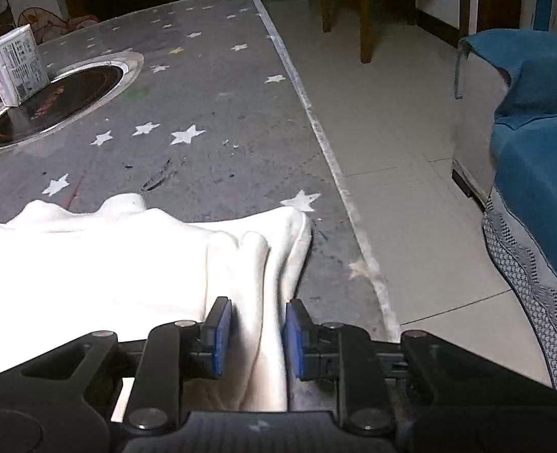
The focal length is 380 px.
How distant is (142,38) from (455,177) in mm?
1082

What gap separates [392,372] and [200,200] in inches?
7.47

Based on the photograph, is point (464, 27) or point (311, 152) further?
point (464, 27)

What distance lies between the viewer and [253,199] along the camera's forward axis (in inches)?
9.62

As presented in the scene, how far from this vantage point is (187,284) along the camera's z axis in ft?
0.557

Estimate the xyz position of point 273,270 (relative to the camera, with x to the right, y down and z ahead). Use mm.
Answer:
(-2, 20, 168)

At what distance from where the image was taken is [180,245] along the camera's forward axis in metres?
0.189

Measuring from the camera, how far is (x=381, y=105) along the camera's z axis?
1.666 metres

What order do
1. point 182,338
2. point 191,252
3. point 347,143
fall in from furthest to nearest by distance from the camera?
point 347,143, point 191,252, point 182,338

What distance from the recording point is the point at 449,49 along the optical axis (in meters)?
2.177

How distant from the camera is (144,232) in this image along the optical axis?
198mm

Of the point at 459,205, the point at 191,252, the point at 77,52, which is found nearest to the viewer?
the point at 191,252

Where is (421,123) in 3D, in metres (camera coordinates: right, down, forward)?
(0.633, -0.446, 1.531)

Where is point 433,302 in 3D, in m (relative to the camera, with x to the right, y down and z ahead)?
(0.405, 0.199, 0.915)

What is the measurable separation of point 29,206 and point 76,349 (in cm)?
20.8

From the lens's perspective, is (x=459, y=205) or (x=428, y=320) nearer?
(x=428, y=320)

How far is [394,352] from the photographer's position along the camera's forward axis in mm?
89

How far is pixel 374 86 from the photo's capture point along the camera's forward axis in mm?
1826

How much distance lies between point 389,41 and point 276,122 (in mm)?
2450

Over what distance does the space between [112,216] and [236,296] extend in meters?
0.112

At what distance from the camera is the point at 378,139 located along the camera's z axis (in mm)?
1461

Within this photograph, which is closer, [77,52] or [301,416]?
[301,416]

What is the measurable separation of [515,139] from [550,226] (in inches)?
9.26
